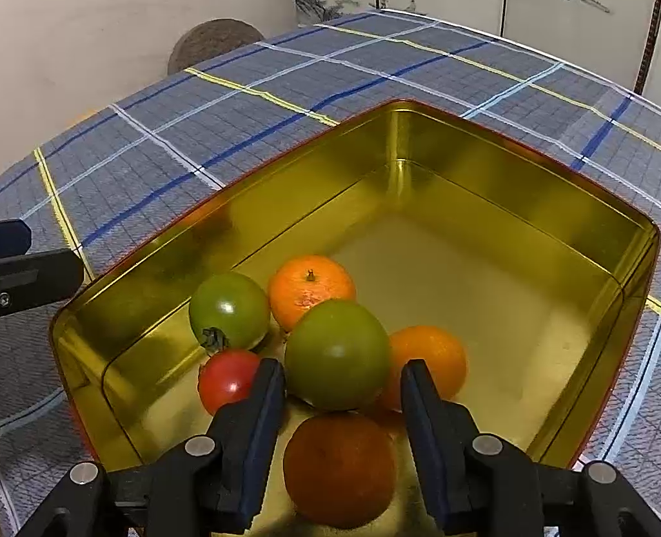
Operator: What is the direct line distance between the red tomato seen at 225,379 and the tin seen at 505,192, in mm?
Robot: 182 millimeters
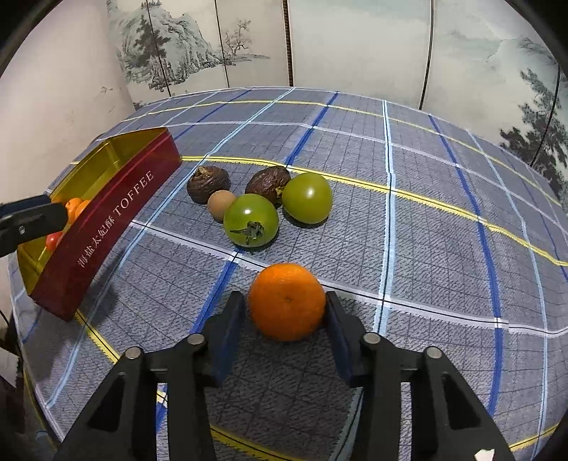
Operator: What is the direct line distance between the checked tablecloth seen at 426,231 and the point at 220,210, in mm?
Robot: 166 millimeters
